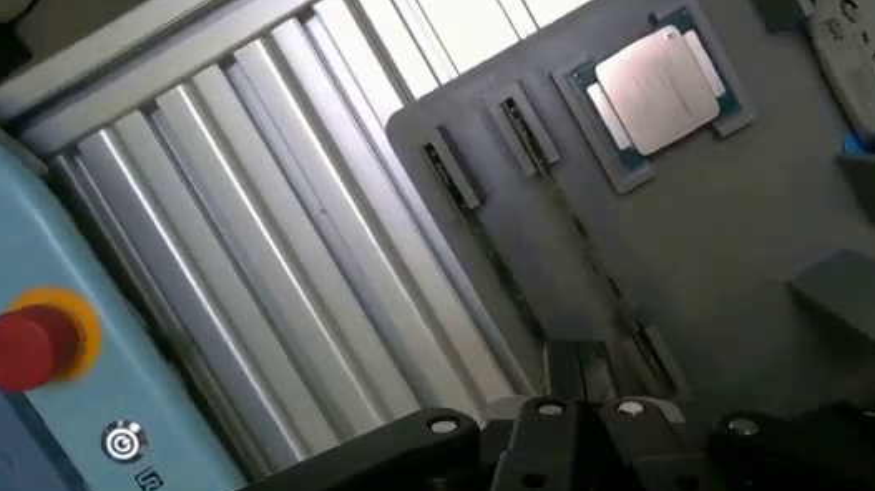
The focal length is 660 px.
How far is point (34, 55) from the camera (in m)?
1.138
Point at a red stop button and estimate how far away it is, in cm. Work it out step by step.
Position in the image: (37, 337)
Edges: (39, 306), (39, 385)
Apparent size = 385 - 306 = 79 px
Physical size ≈ 2.8 cm
Distance = focal length × physical size / apparent size = 660 × 2.8 / 79 = 23.4 cm
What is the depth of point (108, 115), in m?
0.284
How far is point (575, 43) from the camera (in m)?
0.274
